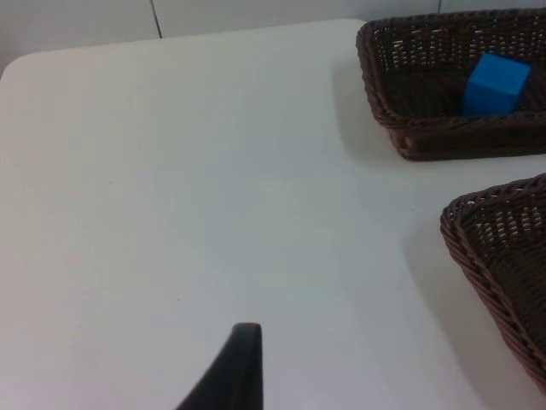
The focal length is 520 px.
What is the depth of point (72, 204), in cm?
54.3
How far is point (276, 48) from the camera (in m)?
0.71
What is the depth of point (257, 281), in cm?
46.9
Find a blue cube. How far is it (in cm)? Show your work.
Pixel: (497, 79)
Opposite edges: (468, 81), (518, 97)
Apparent span = sqrt((518 - 468)^2 + (97 - 81)^2) = 52 px
Physical span ≈ 5.0 cm
Distance from the camera = focal length * physical span / apparent span = 520 * 5.0 / 52 = 50.0 cm
